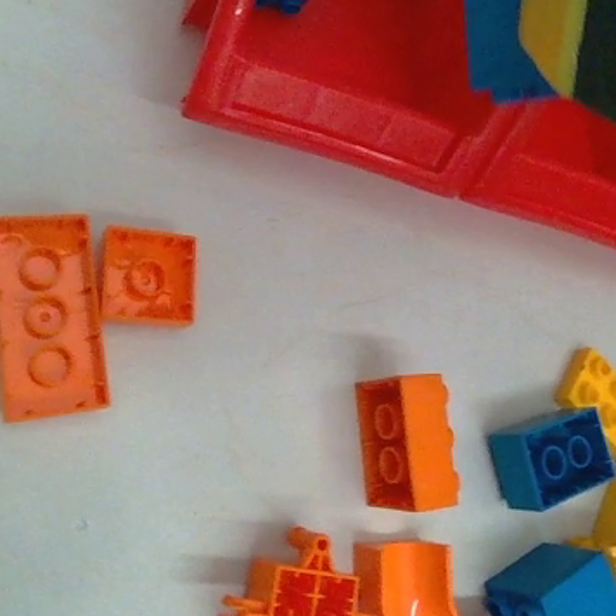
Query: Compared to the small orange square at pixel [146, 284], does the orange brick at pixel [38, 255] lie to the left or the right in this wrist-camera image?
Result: left
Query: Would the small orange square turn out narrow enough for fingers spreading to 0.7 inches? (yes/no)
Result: No.
